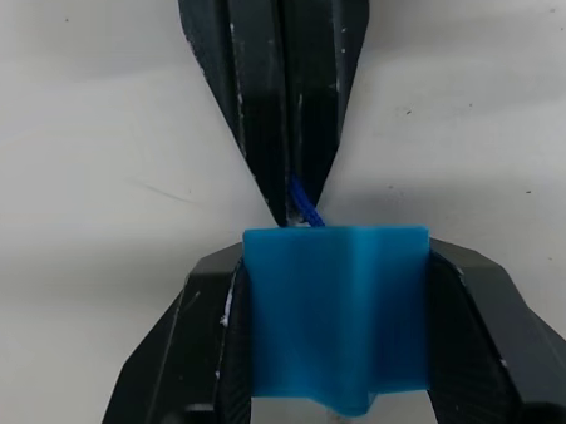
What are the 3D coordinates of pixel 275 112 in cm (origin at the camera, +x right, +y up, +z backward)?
(-0.1, 1.9, -9.5)

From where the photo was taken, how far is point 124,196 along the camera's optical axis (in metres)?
0.106

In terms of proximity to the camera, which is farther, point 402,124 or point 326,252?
point 402,124

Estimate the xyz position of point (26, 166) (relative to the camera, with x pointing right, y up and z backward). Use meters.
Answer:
(-0.057, 0.010, -0.108)

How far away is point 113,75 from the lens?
108 mm

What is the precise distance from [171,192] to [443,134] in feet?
0.196

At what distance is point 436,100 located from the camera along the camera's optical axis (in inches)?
4.17

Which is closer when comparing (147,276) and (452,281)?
(452,281)

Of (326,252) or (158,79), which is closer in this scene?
(326,252)

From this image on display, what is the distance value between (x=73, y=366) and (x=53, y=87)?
2.41 inches

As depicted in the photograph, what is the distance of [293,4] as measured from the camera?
90 mm

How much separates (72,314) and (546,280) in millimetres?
101

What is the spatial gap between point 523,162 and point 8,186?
0.113 metres

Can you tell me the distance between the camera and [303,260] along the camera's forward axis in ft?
0.269

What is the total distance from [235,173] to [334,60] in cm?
3.0

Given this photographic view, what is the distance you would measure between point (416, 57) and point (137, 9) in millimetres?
61

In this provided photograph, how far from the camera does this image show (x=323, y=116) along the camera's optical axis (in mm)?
97

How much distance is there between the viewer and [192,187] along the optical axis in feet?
0.344

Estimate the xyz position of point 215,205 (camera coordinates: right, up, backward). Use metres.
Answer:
(-0.014, 0.001, -0.104)

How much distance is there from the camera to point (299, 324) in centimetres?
8.2

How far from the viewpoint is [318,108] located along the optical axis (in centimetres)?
9.6
